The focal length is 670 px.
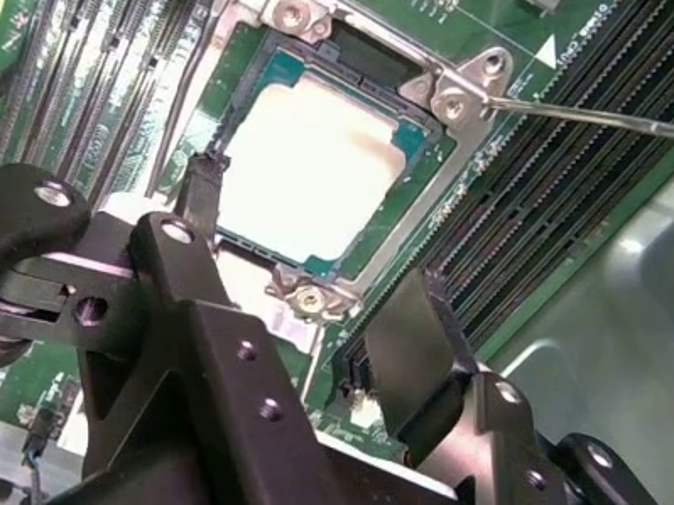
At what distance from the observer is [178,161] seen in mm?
178

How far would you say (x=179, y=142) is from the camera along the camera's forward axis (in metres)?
0.18

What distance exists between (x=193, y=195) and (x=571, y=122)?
10.2 centimetres

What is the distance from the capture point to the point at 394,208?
0.633 feet

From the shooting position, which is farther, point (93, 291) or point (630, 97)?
point (630, 97)

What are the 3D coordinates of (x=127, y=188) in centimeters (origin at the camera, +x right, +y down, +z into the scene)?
(-5.8, -1.8, 18.1)

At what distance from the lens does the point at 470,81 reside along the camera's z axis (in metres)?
0.17

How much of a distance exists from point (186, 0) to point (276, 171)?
0.05 metres

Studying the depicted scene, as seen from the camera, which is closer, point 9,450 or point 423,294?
point 423,294

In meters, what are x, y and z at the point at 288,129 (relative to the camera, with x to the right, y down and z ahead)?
(-0.013, -0.031, 0.170)

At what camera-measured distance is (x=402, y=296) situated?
15.6 cm

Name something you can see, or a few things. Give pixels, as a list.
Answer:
- locking lever (635,124)

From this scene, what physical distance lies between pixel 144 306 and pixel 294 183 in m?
0.08

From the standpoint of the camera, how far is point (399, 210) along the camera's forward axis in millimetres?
193

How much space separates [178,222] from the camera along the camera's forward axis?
114 mm

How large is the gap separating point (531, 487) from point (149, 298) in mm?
62

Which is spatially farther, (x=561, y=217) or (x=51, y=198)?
(x=561, y=217)

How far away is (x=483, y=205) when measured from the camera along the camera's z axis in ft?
0.63
